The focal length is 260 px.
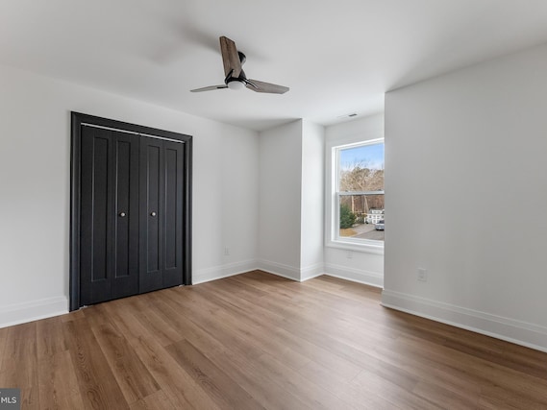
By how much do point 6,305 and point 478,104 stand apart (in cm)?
478

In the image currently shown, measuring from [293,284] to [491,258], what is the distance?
7.40 ft

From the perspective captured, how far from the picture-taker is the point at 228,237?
4.23 metres

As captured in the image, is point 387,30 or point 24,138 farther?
point 24,138

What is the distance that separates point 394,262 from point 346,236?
4.33ft

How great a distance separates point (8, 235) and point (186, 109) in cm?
240

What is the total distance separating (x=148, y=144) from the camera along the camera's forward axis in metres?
3.30

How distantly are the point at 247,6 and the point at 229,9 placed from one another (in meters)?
0.13

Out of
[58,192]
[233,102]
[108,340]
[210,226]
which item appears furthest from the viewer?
[210,226]

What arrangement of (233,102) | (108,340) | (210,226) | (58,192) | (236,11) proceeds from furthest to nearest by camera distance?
(210,226) → (233,102) → (58,192) → (108,340) → (236,11)

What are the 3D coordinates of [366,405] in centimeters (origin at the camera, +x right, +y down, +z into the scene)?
(54, 116, 153)

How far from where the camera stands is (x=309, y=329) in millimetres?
2440

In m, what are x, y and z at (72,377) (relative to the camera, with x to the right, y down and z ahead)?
(-1.33, 1.15, 1.67)

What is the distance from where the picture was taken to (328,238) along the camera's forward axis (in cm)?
439

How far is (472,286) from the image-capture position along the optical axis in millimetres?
2506

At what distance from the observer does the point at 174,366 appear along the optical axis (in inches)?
72.1

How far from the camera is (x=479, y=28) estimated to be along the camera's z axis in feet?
6.55

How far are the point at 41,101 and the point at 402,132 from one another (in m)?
3.81

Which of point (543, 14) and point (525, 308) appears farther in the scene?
point (525, 308)

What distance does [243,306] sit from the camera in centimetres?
294

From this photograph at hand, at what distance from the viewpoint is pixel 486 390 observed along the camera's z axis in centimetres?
170

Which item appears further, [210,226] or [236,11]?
[210,226]

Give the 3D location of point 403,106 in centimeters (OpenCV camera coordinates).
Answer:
(143, -110, 296)
